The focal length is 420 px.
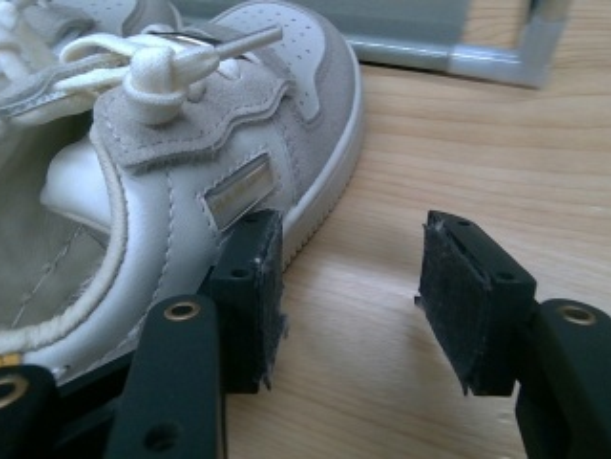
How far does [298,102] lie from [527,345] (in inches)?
3.12

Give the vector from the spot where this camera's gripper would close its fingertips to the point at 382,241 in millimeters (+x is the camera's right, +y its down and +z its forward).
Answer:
(12, -3, 17)

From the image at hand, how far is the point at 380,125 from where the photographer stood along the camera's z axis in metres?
0.154

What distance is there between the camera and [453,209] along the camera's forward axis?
13.2 centimetres

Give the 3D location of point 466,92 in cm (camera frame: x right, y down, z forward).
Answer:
(6.2, -5.2, 15.7)

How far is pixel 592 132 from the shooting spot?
0.460 ft

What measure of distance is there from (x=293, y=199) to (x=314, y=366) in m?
0.046

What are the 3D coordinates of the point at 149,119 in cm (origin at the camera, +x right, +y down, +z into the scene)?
(-2.9, -2.0, 7.8)

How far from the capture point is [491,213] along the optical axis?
12.9 cm

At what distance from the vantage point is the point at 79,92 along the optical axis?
0.275ft

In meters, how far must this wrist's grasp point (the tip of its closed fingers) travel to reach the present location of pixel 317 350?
0.029

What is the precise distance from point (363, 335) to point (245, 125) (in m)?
0.064

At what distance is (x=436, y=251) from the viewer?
0.090 m

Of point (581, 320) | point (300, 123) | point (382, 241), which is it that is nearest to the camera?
point (581, 320)

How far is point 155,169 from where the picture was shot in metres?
0.092

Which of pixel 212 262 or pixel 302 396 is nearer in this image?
pixel 212 262

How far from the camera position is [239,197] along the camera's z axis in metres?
0.090

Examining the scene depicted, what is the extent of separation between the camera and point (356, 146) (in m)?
0.140

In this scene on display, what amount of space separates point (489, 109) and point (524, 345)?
0.109 metres

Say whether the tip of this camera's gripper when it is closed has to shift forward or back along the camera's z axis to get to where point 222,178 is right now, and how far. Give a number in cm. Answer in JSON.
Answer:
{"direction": "back", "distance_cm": 2.5}

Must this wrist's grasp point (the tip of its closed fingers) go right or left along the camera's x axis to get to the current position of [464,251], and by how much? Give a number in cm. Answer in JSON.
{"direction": "right", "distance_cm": 1.9}

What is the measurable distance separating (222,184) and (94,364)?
4.2 cm

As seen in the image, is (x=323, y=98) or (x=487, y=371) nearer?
(x=487, y=371)

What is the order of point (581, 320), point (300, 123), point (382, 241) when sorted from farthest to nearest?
point (382, 241) > point (300, 123) > point (581, 320)

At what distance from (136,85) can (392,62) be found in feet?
0.397

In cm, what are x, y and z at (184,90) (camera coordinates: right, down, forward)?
(-2.3, -2.6, 7.8)

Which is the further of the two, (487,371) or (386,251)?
(386,251)
